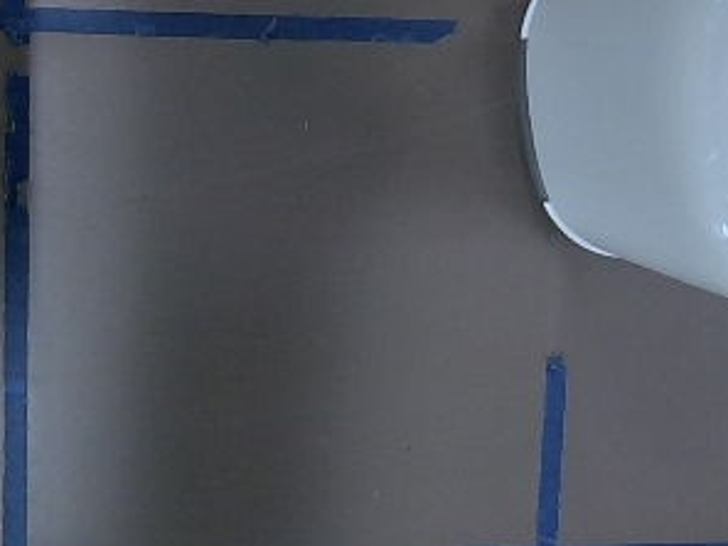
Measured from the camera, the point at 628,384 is 53.3 cm away.
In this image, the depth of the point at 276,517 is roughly 51.2 cm.
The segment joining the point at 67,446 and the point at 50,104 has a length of 14.7 cm.
